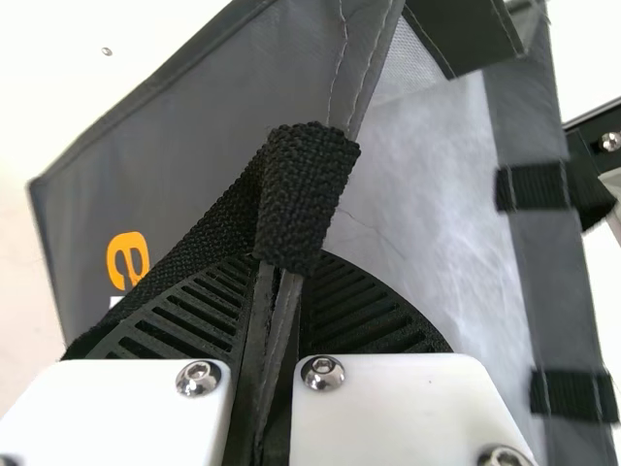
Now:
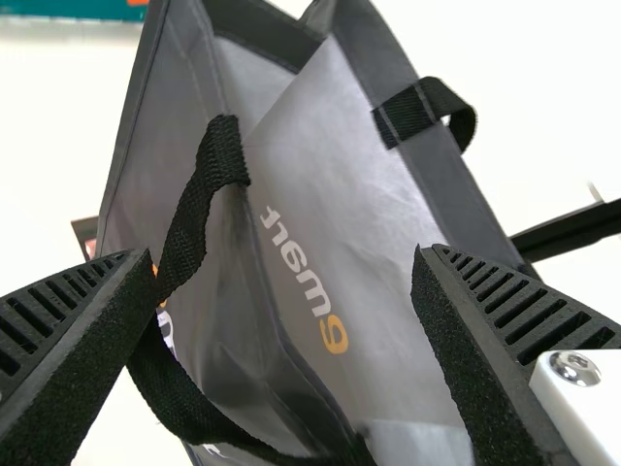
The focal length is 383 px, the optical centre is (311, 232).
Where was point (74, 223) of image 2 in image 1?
out of view
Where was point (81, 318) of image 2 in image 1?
on the gripper
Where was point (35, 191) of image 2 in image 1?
out of view
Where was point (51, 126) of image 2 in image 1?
out of view
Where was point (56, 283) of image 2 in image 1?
on the gripper
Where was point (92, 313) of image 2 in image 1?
on the gripper
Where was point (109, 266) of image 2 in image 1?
on the gripper
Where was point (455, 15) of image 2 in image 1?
out of view
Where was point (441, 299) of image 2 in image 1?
on the gripper
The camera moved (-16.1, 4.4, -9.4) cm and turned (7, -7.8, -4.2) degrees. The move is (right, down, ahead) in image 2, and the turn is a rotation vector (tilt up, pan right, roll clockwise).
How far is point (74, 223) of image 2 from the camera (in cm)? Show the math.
Match in image 1: out of view, so can't triangulate
Estimated depth ≈ 46.1 cm
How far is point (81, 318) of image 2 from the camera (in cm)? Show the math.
Match in image 1: it moves with the camera, so can't triangulate
Estimated depth ≈ 8.0 cm
